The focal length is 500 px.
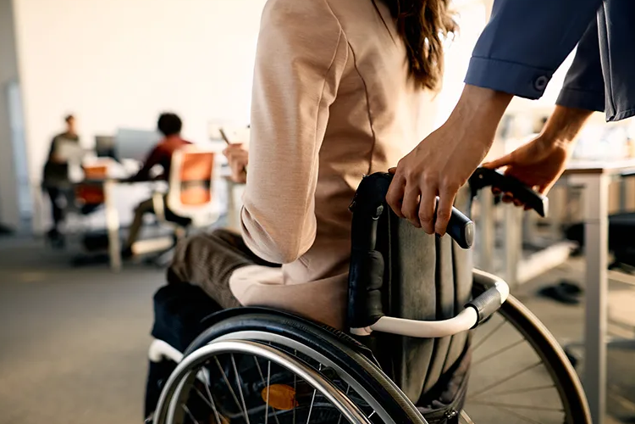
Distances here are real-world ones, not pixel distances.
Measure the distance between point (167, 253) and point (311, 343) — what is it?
366 cm

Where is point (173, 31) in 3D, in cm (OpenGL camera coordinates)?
(-190, 237, -658)

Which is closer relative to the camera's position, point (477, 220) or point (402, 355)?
point (402, 355)

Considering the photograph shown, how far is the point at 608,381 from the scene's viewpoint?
5.58ft

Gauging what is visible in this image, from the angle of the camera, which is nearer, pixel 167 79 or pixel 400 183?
pixel 400 183

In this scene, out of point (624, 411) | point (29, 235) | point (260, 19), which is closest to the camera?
point (260, 19)

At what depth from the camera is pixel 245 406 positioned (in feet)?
2.61

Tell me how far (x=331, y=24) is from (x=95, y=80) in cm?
644

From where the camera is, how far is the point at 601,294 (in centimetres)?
140

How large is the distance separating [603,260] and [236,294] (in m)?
1.07

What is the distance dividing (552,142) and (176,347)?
0.76 metres

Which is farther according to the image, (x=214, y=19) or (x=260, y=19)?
(x=214, y=19)

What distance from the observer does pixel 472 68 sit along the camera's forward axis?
539 mm

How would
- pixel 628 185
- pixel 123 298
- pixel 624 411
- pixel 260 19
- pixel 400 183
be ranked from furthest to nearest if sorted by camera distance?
pixel 628 185 > pixel 123 298 > pixel 624 411 > pixel 260 19 > pixel 400 183

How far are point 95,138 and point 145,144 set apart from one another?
0.77 metres

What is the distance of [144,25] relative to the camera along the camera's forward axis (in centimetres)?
647

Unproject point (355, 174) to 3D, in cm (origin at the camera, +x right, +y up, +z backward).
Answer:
(5, 5, -71)

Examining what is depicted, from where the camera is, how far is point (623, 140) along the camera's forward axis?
2.19 meters

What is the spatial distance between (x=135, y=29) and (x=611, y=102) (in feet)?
22.1

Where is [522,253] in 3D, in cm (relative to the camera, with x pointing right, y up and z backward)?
(162, -32, -395)

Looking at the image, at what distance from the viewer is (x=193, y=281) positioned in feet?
3.41

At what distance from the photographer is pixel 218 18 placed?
21.9 feet

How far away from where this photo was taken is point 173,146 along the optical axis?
373cm
